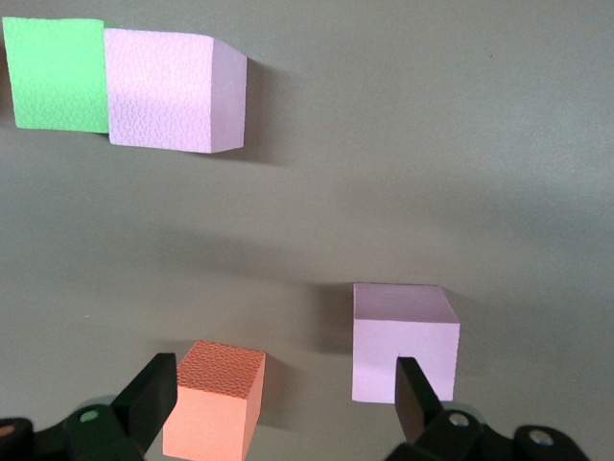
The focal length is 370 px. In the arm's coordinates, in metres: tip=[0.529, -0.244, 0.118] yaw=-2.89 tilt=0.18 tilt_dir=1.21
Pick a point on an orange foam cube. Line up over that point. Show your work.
Orange foam cube: pixel (212, 422)
Where the gripper would land: (313, 278)
Error right in the image ≈ -0.067 m
Error up in the image ≈ -0.088 m
Image right, in the arm's axes = (cos(yaw), sin(yaw)) = (cos(-2.89), sin(-2.89)) = (-0.969, -0.249)
Image up, in the arm's axes = (-sin(yaw), cos(yaw)) = (0.249, -0.969)
Move = error right × image right + error up × image up = -0.067 × (-0.969, -0.249) + (-0.088) × (0.249, -0.969) = (0.043, 0.102) m
Target = tip + move = (0.529, -0.244) + (0.043, 0.102) = (0.572, -0.142) m
Length of the move = √(0.043² + 0.102²) = 0.111 m
Lined up to begin with (within 0.02 m)? 0.111 ≥ 0.02, so no
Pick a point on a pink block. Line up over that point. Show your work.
Pink block: pixel (401, 321)
Where the gripper would land: (313, 278)
Error right in the image ≈ 0.060 m
Error up in the image ≈ -0.005 m
Image right, in the arm's axes = (cos(yaw), sin(yaw)) = (cos(-2.89), sin(-2.89)) = (-0.969, -0.249)
Image up, in the arm's axes = (-sin(yaw), cos(yaw)) = (0.249, -0.969)
Move = error right × image right + error up × image up = 0.060 × (-0.969, -0.249) + (-0.005) × (0.249, -0.969) = (-0.059, -0.010) m
Target = tip + move = (0.529, -0.244) + (-0.059, -0.010) = (0.470, -0.254) m
Length of the move = √((-0.059)² + (-0.010)²) = 0.060 m
Lined up to begin with (within 0.02 m)? 0.060 ≥ 0.02, so no
